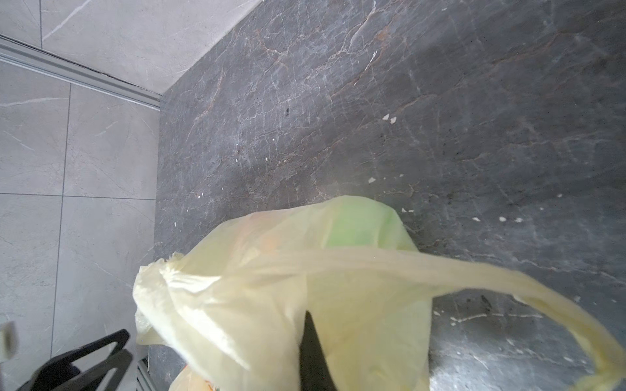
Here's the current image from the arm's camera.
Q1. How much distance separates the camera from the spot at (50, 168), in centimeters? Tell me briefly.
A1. The distance between the lens and the spot at (50, 168) is 52.4 cm.

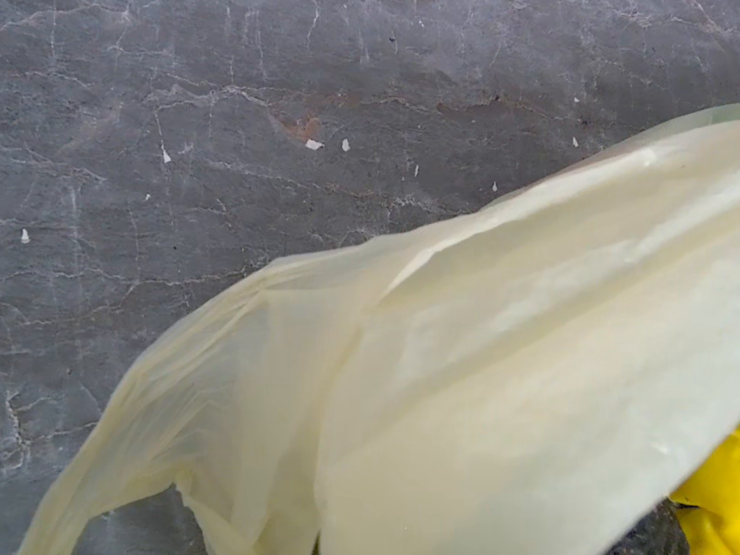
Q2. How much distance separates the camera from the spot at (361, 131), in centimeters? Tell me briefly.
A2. The distance between the lens and the spot at (361, 131) is 21.6 cm.

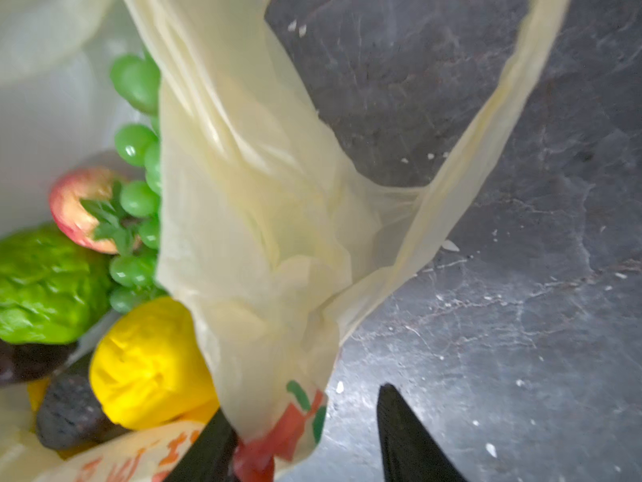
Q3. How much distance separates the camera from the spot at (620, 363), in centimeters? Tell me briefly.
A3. The distance between the lens and the spot at (620, 363) is 13.3 cm.

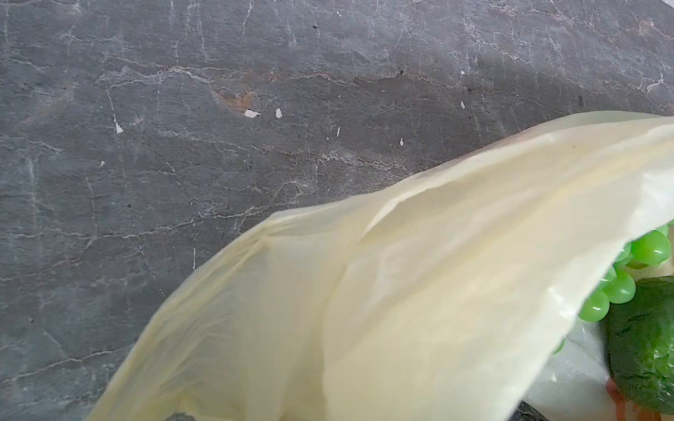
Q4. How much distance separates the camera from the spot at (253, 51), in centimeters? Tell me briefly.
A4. The distance between the lens and the spot at (253, 51) is 20.8 cm.

